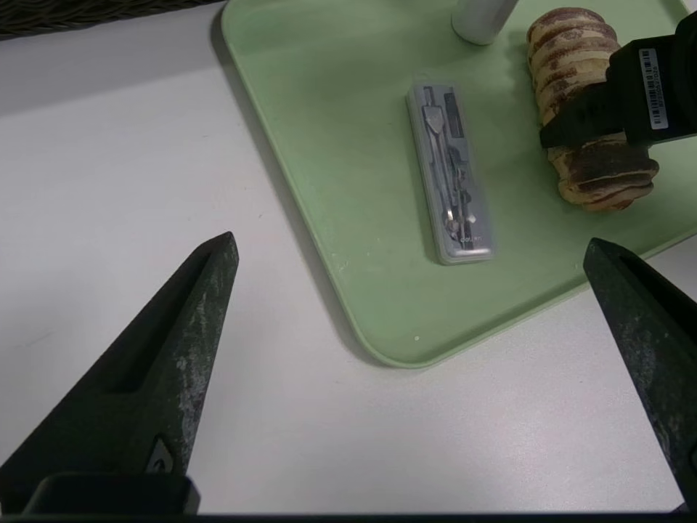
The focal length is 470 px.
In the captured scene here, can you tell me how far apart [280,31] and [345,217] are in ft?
0.449

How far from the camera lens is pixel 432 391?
0.866 ft

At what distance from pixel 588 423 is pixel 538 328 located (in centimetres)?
6.3

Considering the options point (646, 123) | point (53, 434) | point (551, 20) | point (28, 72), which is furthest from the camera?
point (551, 20)

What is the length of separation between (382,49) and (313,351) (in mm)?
211

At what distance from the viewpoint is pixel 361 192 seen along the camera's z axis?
0.950 feet

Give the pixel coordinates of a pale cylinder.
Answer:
[482,19]

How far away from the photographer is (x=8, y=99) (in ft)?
0.893

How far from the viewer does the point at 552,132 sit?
0.278 m

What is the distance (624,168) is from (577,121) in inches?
2.24

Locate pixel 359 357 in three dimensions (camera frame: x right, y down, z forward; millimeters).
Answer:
(6, 54, 263)

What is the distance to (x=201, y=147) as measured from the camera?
283 millimetres

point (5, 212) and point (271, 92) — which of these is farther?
point (271, 92)

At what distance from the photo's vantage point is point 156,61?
0.967 feet

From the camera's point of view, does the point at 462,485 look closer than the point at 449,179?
Yes

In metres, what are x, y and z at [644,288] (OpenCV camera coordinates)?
(0.064, 0.006, 0.096)

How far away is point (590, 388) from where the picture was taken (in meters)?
0.280

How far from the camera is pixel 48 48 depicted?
0.285 meters
